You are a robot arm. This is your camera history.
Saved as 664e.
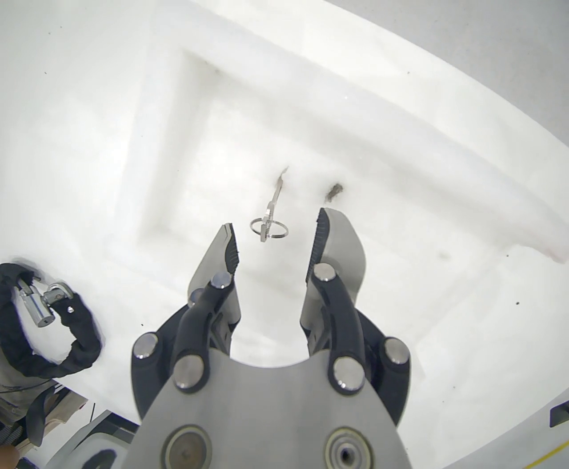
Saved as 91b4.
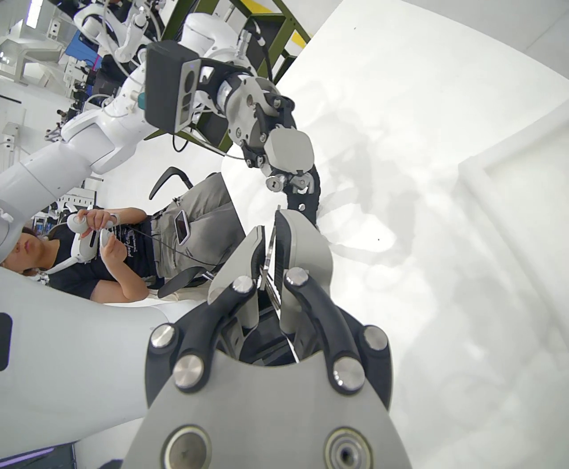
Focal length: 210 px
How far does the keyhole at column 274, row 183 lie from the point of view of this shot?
21.3 cm
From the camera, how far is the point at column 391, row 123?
36.5 cm
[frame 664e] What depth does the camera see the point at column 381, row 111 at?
12.8 cm
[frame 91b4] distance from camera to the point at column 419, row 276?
30.7 cm
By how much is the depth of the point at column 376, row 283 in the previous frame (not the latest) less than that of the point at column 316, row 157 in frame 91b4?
30.1 cm
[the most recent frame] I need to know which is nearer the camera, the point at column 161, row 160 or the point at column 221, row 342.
the point at column 221, row 342
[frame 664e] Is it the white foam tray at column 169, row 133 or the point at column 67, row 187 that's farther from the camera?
the point at column 67, row 187
